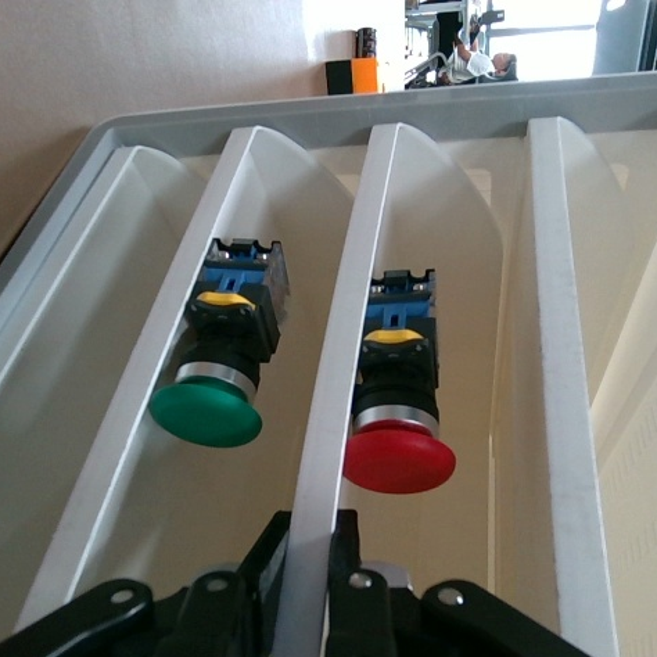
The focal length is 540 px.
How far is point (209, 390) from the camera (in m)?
0.174
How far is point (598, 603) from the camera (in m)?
0.121
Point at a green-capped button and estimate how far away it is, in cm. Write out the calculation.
Pixel: (207, 412)
Edges: (154, 394), (259, 429)
Size in pixels = sqrt((259 - 154)**2 + (429 - 394)**2) = 111 px
True size ~ 3.6 cm
Distance = focal length * true size / size in pixels = 540 * 3.6 / 111 = 17.5 cm
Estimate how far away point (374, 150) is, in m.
0.234
